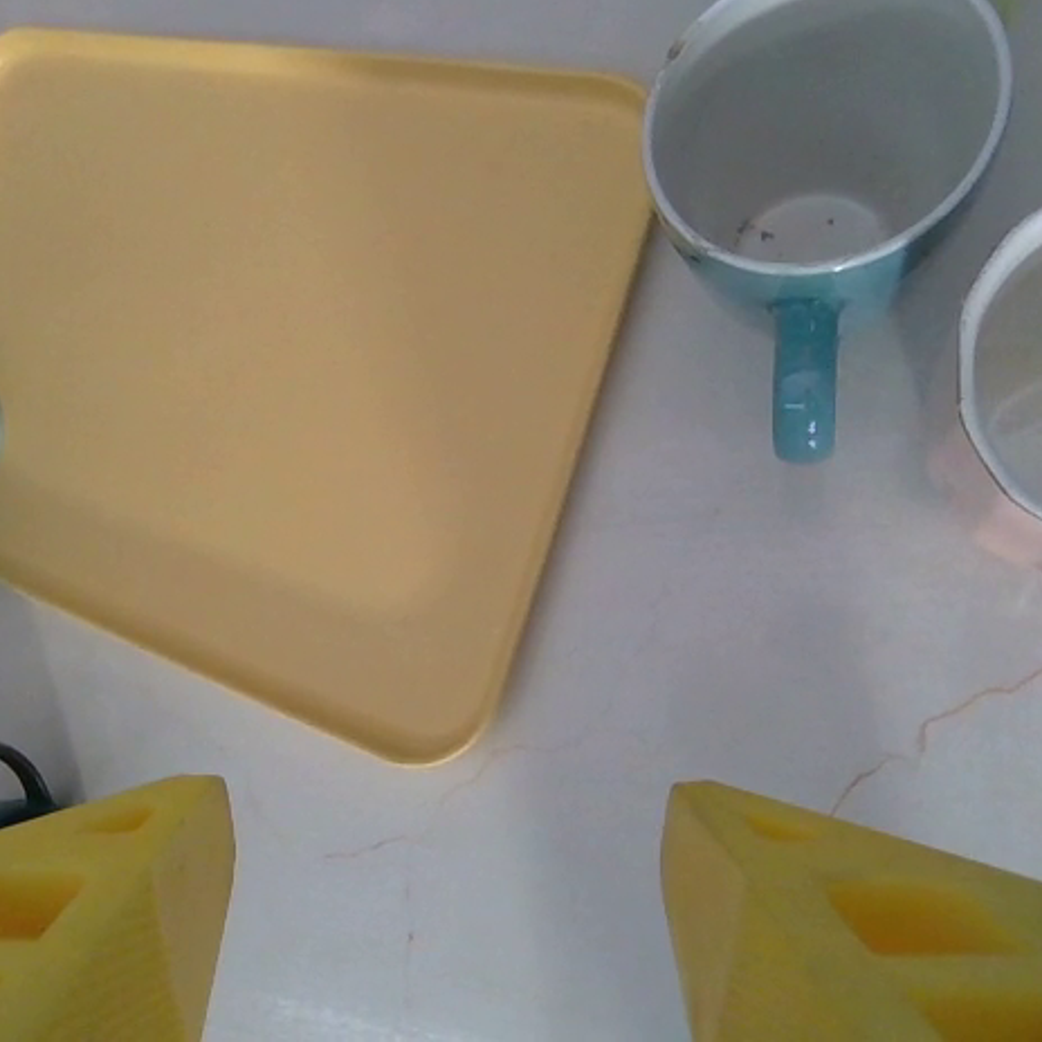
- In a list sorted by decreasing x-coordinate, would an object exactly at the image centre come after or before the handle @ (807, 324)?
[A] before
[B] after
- [B]
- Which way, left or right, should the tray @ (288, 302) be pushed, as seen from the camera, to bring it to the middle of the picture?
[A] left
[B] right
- [B]
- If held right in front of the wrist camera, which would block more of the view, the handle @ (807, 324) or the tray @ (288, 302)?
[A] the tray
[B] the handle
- [A]
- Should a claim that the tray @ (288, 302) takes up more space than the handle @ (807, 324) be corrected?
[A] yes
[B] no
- [B]
